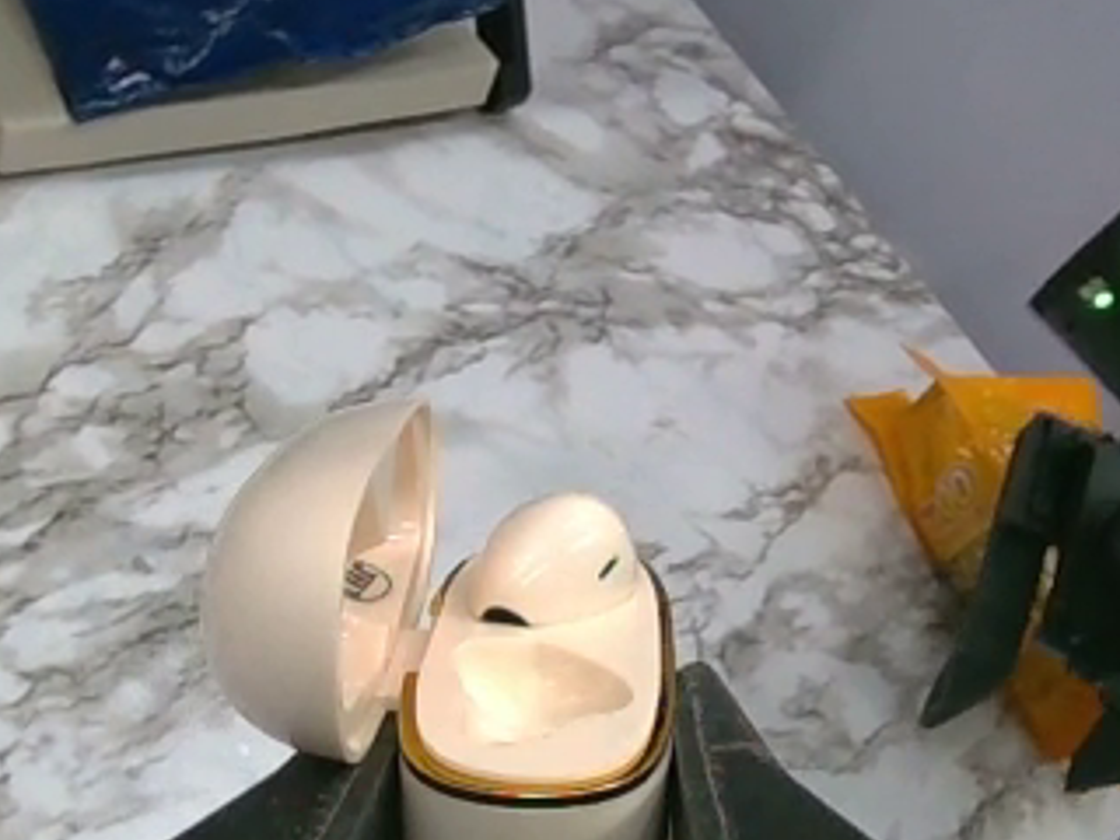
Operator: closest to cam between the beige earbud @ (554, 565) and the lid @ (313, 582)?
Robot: Going with the lid.
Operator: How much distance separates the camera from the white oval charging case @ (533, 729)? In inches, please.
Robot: Depth: 4.4in.
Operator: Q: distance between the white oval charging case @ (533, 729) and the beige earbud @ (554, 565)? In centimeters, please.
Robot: Close to 2.1cm.
